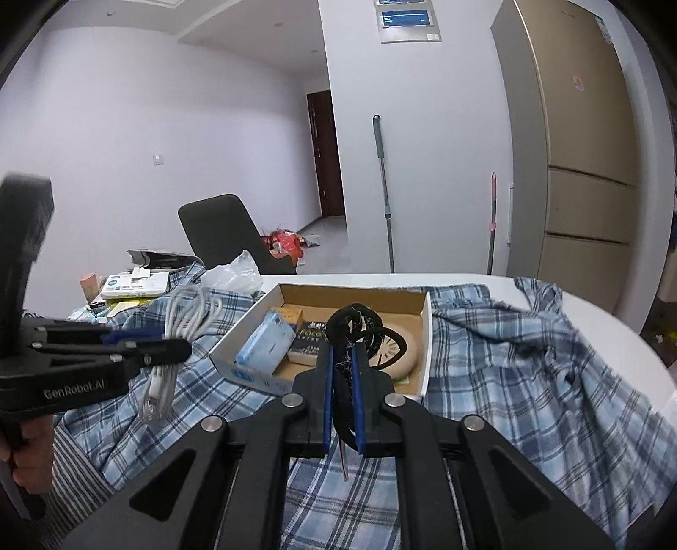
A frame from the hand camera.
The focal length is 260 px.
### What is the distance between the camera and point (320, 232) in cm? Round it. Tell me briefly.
360 cm from the camera.

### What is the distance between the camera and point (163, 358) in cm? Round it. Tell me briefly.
13 cm from the camera.

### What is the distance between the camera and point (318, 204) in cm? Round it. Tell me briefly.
419 cm from the camera.

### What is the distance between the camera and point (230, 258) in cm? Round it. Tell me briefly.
106 cm from the camera.

